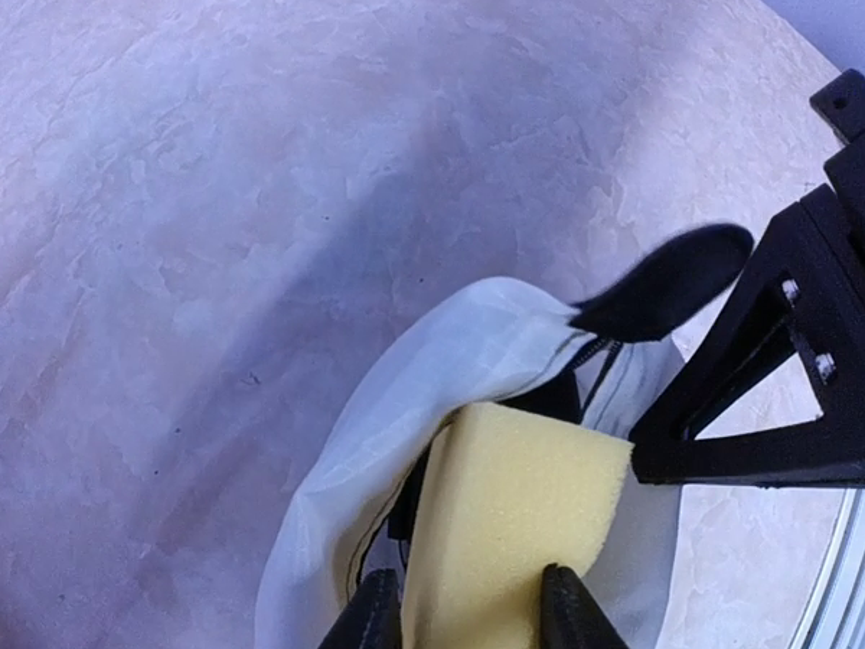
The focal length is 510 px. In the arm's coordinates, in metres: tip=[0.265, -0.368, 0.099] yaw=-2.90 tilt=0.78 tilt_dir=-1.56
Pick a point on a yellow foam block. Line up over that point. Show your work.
Yellow foam block: at (521, 485)
Where the gripper would land: (469, 590)
Gap right in the picture ≈ 0.008 m
Gap up in the picture ≈ 0.021 m
Picture right, in the arm's axes = (cos(yaw), sin(yaw)) = (cos(-2.90), sin(-2.90)) = (-0.971, -0.239)
Picture up, in the arm's axes = (-sin(yaw), cos(yaw)) = (0.239, -0.971)
Move = gap right * picture right + gap up * picture up = 0.008 * (-0.971, -0.239) + 0.021 * (0.239, -0.971) = (-0.003, -0.022) m
Goal = tip + move = (0.265, -0.368) + (-0.003, -0.022) = (0.262, -0.390) m
Length of the move = sqrt((-0.003)^2 + (-0.022)^2) = 0.022 m
Lined up before moving (within 0.02 m)? 0.022 >= 0.02, so no
